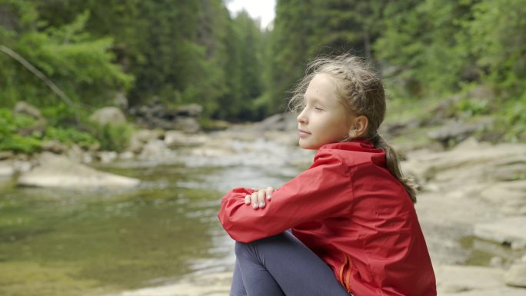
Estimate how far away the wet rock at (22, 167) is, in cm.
917.2
